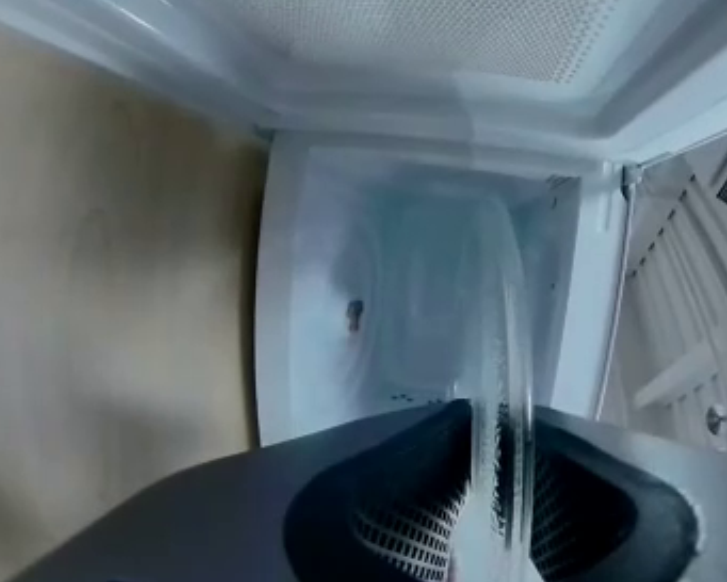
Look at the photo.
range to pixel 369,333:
397 mm.
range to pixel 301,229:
223 mm.
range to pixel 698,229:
1735 mm.
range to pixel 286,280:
226 mm.
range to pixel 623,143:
101 mm.
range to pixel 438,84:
113 mm.
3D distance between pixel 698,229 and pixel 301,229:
3275 mm.
